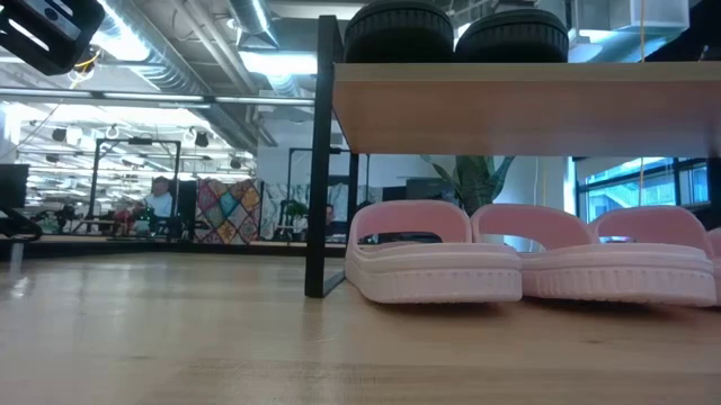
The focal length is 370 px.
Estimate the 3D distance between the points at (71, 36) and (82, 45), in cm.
0.7
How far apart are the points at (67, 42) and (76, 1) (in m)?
0.03
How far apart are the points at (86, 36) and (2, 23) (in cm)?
3.8
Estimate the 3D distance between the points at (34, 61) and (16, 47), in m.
0.009
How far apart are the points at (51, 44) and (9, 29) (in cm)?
3.2
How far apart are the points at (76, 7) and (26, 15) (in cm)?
3.0
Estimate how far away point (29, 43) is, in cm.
19.3
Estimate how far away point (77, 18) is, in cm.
22.8
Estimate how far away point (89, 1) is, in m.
0.23
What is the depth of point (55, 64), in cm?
20.3
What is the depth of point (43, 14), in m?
0.21
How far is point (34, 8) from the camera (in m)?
0.20
